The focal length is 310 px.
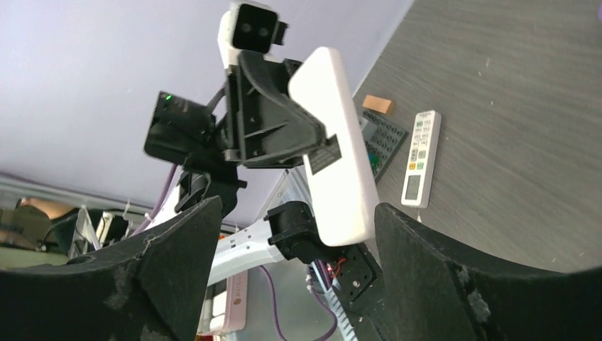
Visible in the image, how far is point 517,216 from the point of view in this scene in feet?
1.14

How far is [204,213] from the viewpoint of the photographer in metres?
0.12

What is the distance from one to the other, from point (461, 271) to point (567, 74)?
16.13 inches

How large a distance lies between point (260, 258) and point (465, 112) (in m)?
0.38

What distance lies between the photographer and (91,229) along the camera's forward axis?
656 millimetres

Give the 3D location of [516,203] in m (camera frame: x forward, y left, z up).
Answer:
(0.353, -0.248, -0.037)

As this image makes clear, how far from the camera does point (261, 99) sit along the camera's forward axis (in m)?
0.26

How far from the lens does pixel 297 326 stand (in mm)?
602

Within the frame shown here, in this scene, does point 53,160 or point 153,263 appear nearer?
point 153,263

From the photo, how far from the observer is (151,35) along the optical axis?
56.5 cm

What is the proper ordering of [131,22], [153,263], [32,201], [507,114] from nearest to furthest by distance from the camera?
1. [153,263]
2. [507,114]
3. [131,22]
4. [32,201]

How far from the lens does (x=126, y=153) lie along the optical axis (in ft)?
2.18

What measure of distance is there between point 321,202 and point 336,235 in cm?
2.6

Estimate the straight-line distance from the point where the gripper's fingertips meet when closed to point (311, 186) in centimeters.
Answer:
7.2

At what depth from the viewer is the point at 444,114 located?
0.47 meters

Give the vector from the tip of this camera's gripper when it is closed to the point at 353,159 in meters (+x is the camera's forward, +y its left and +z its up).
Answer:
(0.037, -0.034, 0.024)

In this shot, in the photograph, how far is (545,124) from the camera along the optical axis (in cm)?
35.1

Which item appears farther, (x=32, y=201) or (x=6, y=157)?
(x=32, y=201)

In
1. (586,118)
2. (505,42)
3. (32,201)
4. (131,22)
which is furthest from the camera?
(32,201)

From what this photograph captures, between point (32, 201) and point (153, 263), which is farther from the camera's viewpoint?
point (32, 201)

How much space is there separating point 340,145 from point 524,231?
0.914 feet

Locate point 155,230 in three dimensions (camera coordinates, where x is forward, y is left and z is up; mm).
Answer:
(101, 49, -19)

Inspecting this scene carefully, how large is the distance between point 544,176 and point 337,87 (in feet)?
0.95

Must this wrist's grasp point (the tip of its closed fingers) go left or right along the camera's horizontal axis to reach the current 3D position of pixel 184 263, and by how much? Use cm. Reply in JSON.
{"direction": "left", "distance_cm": 3.7}

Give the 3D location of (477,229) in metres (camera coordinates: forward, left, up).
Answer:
(0.380, -0.217, -0.072)

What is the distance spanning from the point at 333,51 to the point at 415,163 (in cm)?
30.6

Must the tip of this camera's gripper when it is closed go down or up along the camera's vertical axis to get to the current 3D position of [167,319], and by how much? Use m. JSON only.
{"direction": "down", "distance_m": 0.027}
